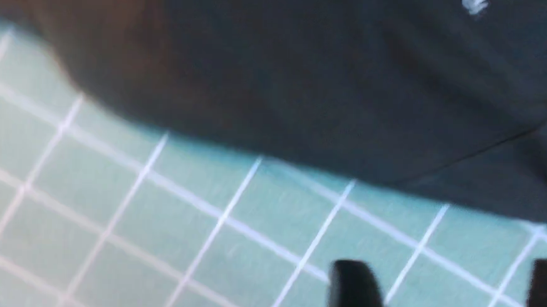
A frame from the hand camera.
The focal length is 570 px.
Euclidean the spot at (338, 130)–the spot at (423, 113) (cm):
4
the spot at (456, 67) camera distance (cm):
29
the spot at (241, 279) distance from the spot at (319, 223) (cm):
5
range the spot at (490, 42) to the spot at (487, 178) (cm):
7
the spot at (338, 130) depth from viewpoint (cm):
29
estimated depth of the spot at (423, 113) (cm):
29
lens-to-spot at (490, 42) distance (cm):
29
